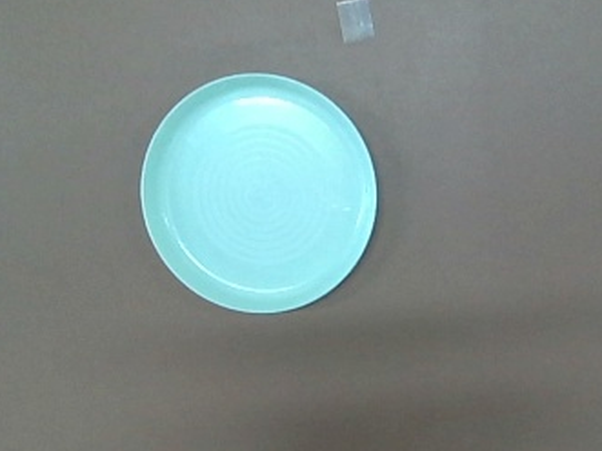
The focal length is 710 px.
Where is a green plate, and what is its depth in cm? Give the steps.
Location: (257, 168)
Endpoints: (258, 75), (258, 311)
Size in the image = 311 - 75 = 236 px
Real size ≈ 18.4 cm
Depth = focal length * real size / size in the image = 710 * 18.4 / 236 = 55.4 cm
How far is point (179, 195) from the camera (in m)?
0.56
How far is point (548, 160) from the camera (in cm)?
54.6
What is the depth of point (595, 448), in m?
0.59
